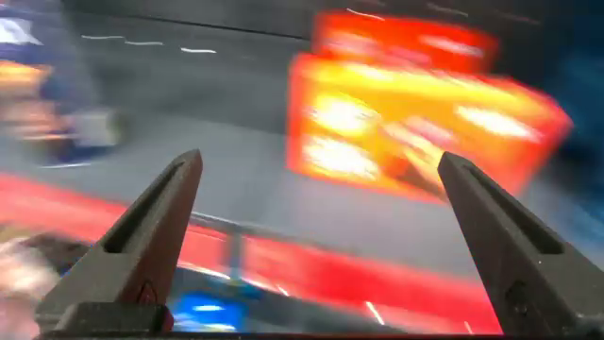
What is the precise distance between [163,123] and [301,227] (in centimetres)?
20.4

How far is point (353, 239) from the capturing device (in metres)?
0.247

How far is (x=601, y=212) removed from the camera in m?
0.268

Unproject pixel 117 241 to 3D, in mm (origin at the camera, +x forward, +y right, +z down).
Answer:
(77, -46, 18)

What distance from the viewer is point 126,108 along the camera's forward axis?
0.362 metres

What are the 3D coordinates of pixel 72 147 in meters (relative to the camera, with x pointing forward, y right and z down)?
(0.305, -0.228, -0.021)

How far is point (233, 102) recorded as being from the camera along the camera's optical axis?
1.248 feet

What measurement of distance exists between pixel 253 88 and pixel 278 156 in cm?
14.3

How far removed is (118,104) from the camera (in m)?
0.367

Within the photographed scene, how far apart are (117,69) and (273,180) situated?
0.312 m

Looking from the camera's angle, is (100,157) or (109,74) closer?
(100,157)

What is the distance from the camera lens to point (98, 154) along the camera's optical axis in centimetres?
30.1

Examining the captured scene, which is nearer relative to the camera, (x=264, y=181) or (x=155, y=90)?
(x=264, y=181)

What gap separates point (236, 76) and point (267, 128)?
0.431 ft

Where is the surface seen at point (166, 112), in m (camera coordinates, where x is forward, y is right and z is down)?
(0.358, -0.156, -0.066)

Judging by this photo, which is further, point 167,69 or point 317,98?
point 167,69

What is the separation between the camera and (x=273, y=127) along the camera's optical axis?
34.2 centimetres

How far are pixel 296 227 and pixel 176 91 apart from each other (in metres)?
0.258

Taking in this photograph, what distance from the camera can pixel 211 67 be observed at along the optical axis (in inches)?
17.35

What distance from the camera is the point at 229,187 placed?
27.9 centimetres
